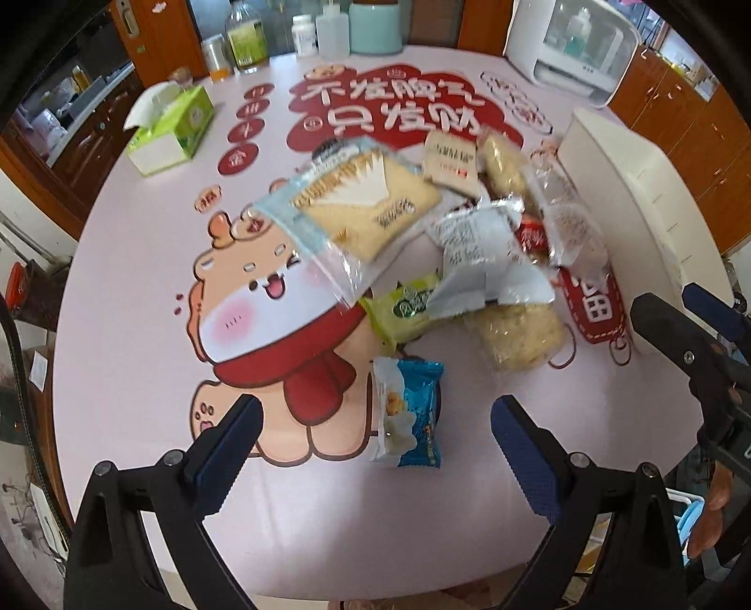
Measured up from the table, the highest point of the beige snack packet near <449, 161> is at 0.04 m.
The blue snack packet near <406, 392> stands 0.02 m high.
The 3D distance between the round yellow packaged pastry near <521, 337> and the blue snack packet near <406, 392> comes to 0.10 m.
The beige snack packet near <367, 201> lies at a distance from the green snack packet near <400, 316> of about 0.10 m.
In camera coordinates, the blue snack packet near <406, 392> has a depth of 0.19 m.
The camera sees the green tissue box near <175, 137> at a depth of 0.25 m.
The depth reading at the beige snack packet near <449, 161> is 0.25 m.
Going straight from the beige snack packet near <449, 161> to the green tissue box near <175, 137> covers 0.34 m.
